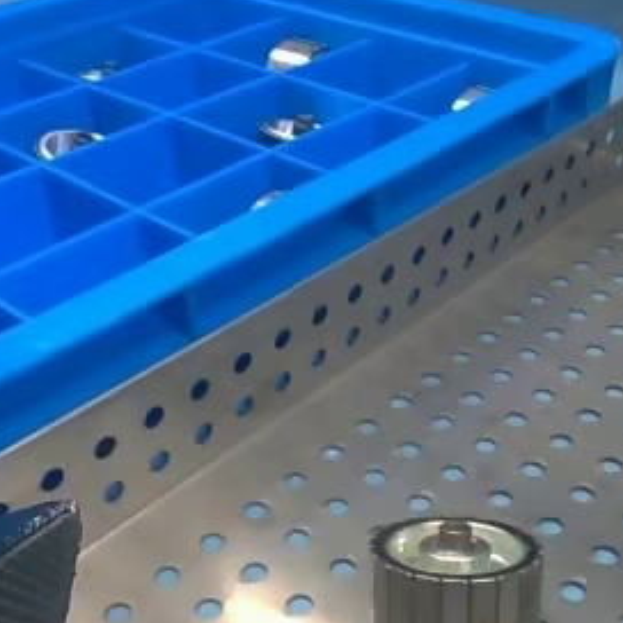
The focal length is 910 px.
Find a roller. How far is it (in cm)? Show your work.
Pixel: (454, 592)
Opposite edges: (372, 600), (539, 600)
Span in pixels = 539 − 372 = 167 px
True span ≈ 3.7 cm
Depth = focal length × true span ÷ span in pixels = 910 × 3.7 ÷ 167 = 20.2 cm
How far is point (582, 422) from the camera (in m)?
0.28
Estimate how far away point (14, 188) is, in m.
0.33
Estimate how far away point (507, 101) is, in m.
0.34
